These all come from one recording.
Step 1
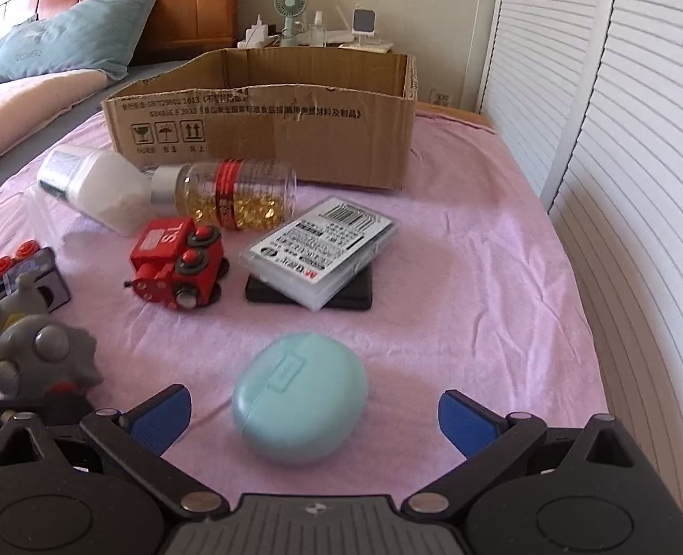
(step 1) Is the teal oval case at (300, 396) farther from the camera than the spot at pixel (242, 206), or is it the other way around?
the spot at pixel (242, 206)
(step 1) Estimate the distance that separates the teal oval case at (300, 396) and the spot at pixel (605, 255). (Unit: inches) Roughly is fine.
20 in
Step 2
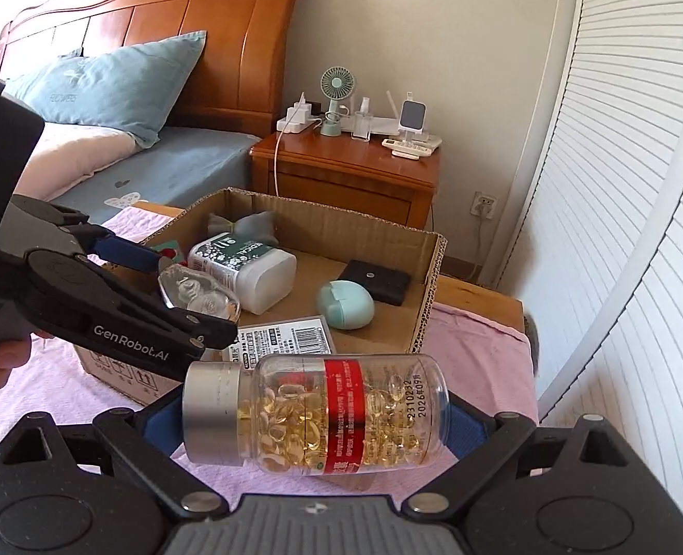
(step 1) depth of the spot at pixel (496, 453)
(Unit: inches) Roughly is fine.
3 in
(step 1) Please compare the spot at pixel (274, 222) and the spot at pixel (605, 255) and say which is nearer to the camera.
the spot at pixel (274, 222)
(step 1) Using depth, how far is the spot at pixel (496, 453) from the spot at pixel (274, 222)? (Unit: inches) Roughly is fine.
8 in
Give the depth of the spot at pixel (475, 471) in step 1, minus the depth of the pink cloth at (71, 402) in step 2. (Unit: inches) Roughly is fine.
-7 in
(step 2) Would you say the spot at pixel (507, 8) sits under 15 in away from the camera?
nope
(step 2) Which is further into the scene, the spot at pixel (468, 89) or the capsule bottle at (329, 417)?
the spot at pixel (468, 89)
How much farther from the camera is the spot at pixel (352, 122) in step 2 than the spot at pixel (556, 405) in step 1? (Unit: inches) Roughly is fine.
37 in
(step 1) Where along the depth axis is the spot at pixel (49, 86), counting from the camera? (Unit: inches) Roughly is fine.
25 in
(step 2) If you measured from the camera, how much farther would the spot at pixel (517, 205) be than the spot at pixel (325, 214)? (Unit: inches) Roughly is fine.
32 in
